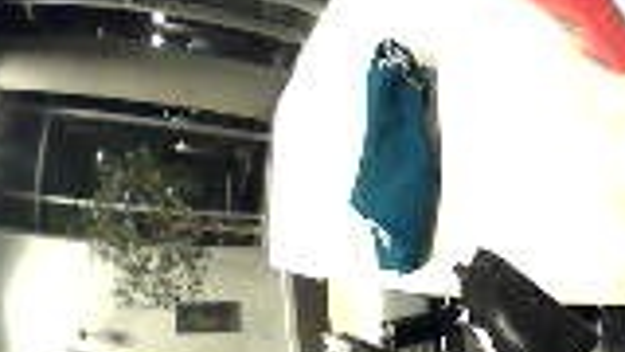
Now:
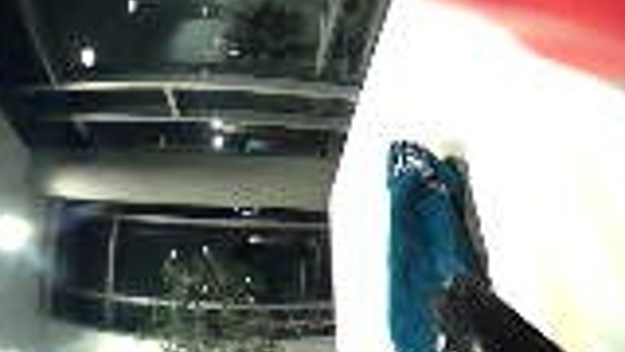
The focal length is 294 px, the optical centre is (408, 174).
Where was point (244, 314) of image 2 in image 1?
[173, 219]
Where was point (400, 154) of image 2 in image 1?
[387, 50]
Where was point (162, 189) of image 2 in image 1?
[102, 84]
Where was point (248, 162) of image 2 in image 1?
[187, 60]
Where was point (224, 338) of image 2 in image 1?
[153, 240]
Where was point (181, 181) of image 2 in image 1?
[121, 74]
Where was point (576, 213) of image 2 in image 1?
[512, 106]
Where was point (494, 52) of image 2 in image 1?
out of view
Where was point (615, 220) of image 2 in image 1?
[537, 111]
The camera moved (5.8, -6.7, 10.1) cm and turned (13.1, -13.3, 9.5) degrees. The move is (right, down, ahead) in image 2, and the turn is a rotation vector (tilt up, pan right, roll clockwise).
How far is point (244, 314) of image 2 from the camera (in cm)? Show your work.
Match in image 1: (173, 219)
Lens distortion: too large to triangulate
Depth ~ 208.0 cm
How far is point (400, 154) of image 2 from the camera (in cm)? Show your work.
Match in image 1: (387, 50)
Lens distortion: too large to triangulate
Depth ~ 38.1 cm
